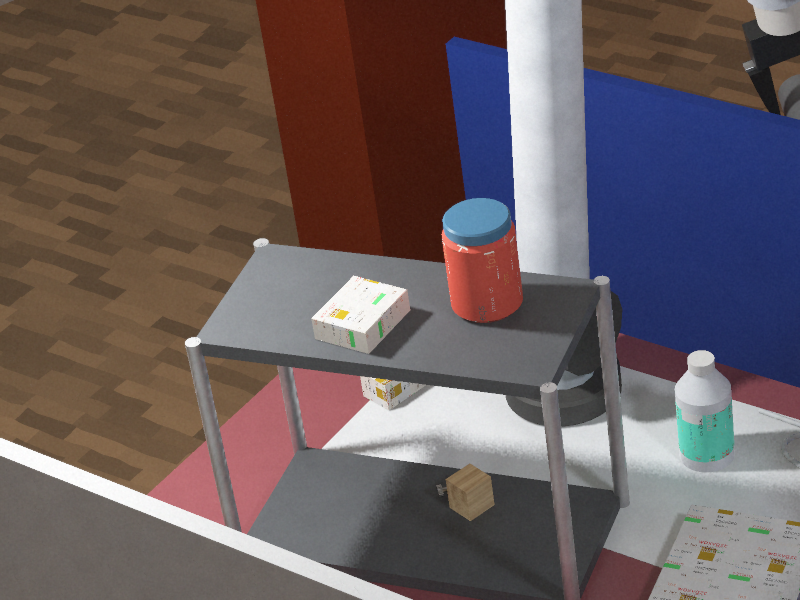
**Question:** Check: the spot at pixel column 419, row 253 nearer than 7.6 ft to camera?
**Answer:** Nope

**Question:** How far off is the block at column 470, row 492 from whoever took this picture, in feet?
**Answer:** ~9.0 ft

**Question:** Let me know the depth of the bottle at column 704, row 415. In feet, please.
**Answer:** ~9.0 ft

